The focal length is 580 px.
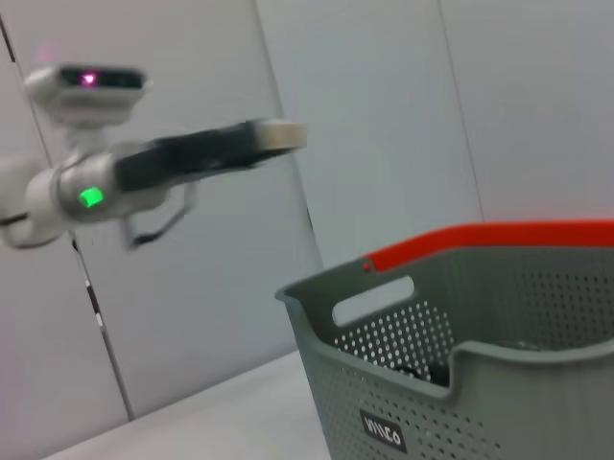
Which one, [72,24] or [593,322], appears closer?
[593,322]

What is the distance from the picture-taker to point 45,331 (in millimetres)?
848

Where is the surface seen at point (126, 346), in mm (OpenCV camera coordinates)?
(-286, 174, 897)

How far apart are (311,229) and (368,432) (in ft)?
1.91

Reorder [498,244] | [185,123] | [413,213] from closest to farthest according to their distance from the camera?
1. [498,244]
2. [413,213]
3. [185,123]

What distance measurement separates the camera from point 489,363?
1.026 ft

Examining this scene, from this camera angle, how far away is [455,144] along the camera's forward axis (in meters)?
0.68

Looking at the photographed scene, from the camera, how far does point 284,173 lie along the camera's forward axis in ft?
3.24

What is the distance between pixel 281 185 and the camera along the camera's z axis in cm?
98.7

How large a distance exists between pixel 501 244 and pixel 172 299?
525 millimetres

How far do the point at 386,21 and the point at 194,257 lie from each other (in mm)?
462

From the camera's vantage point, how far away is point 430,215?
751mm

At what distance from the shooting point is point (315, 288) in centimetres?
60.8

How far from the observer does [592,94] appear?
20.47 inches

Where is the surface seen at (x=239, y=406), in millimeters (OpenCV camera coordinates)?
(-104, 248, 831)

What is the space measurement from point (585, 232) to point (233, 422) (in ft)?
1.65

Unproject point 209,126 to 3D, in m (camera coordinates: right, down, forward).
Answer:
(-0.164, -0.169, 0.930)

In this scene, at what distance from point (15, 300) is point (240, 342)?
34.4 cm

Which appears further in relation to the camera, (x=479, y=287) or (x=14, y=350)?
(x=14, y=350)

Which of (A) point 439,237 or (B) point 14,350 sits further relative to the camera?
(B) point 14,350

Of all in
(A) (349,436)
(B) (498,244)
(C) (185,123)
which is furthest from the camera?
(C) (185,123)

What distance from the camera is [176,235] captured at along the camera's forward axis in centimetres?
91.7

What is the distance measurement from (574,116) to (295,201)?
0.54m
